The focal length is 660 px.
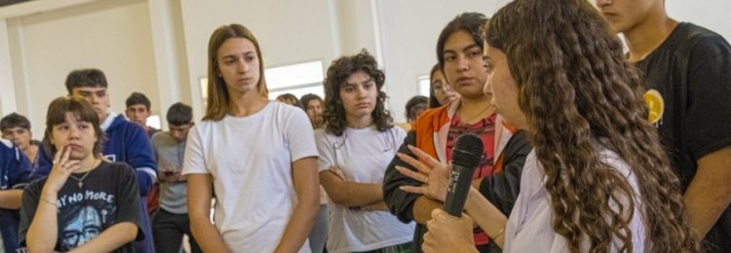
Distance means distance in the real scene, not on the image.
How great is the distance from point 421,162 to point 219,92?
985mm

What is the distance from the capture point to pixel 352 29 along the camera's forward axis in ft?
29.5

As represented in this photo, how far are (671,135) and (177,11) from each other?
9406 mm

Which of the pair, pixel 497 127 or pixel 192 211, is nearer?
pixel 497 127

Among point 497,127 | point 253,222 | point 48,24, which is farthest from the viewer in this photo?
point 48,24

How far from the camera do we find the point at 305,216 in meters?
2.23

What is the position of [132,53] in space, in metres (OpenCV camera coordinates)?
(-3.73, -1.18, 10.50)

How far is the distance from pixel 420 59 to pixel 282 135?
694cm

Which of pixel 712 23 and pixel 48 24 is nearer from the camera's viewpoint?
pixel 712 23

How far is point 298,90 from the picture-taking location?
9.34 metres

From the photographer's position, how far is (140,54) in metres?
10.4

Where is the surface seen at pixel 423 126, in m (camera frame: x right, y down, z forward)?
(0.18, 0.00, 2.03)

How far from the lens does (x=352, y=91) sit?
2.78 m

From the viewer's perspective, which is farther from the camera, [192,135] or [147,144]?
[147,144]

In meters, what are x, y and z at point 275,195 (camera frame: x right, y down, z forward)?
(-0.31, 0.24, 2.26)

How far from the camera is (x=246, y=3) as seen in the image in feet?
30.9

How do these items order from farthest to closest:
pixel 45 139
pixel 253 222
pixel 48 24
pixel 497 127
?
pixel 48 24 > pixel 45 139 > pixel 253 222 > pixel 497 127

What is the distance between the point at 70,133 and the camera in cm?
257

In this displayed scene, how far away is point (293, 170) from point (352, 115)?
1.84ft

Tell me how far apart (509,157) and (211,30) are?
27.1ft

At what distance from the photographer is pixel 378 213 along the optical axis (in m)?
2.57

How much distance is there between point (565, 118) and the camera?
1.01 meters

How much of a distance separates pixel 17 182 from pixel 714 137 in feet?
10.2
